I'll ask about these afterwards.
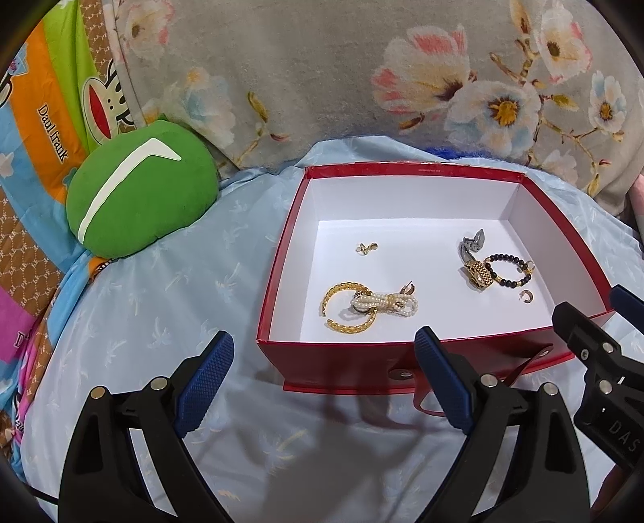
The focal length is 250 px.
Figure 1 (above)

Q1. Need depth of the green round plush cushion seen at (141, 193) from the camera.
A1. 0.361 m

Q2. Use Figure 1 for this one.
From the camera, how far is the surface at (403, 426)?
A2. 0.161 m

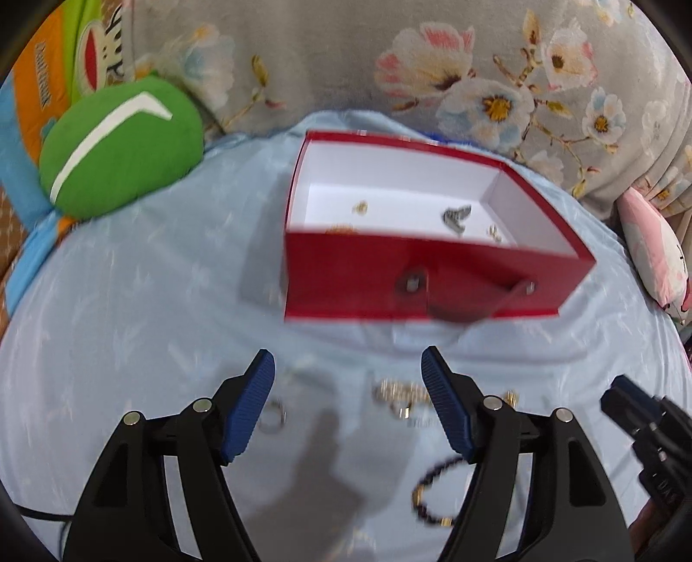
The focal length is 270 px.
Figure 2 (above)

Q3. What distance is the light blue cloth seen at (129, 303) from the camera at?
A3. 0.206 m

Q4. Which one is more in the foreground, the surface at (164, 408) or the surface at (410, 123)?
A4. the surface at (164, 408)

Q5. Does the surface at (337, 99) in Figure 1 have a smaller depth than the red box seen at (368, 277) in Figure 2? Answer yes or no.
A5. no

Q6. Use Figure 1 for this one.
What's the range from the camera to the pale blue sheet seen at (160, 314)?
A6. 0.273 m

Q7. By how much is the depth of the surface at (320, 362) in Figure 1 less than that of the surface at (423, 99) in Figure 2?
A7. 0.263 m

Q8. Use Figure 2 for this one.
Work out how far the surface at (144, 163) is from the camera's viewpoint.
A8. 0.324 m

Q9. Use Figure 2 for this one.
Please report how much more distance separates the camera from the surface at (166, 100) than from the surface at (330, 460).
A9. 0.189 m

